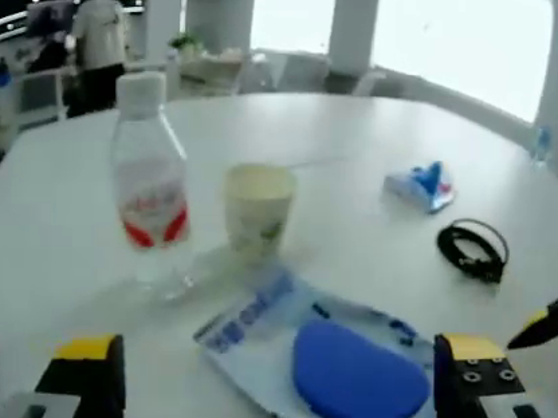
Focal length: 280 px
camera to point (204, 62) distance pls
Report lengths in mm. around 2755 mm
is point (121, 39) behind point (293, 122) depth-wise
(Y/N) Y
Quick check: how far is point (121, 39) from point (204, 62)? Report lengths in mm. around 1099 mm
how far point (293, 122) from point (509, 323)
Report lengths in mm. around 647 mm
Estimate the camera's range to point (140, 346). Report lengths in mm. around 175 mm
